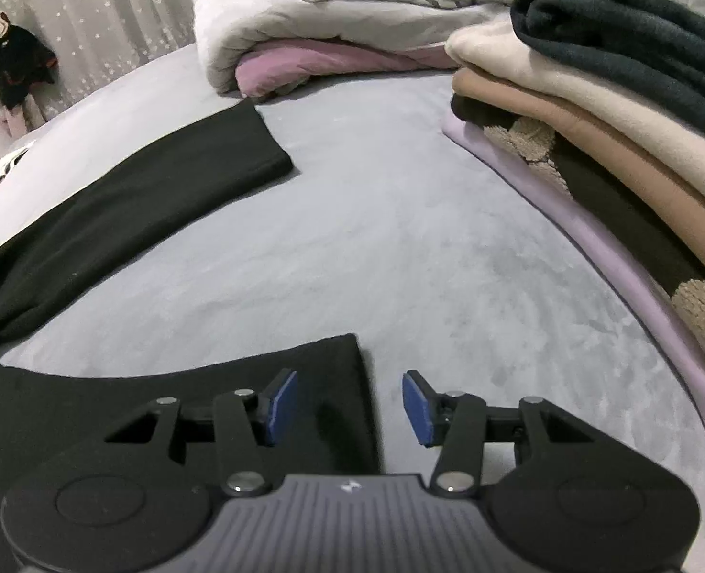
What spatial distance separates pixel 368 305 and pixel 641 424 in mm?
199

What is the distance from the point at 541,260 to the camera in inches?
9.18

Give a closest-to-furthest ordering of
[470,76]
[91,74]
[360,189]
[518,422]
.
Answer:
[518,422], [470,76], [360,189], [91,74]

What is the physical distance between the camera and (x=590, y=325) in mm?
197

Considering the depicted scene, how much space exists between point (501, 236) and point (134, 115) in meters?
0.804

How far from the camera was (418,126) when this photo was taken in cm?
36.1

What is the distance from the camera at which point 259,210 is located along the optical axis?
31.6cm

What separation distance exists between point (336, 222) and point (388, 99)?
0.780 ft

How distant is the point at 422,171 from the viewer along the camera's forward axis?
0.312 m

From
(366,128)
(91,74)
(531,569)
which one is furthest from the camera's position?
(91,74)

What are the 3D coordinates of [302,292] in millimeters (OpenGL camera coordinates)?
(-35, -4, -251)

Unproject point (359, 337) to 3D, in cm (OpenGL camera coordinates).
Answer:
(0.4, -3.2, -22.3)

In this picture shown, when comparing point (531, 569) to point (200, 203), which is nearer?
point (531, 569)

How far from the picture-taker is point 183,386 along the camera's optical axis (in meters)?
0.208

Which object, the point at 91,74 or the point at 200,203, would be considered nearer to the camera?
the point at 200,203

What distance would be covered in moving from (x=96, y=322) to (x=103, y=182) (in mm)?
250

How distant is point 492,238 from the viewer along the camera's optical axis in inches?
9.96

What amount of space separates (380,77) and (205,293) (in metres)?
0.406

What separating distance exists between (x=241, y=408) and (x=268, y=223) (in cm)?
23.8

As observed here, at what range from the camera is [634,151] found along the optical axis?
0.139 m

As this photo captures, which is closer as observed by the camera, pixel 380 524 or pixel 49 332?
pixel 380 524

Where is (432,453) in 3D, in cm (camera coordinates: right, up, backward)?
(4.3, -8.9, -17.3)

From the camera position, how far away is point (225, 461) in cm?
6.1
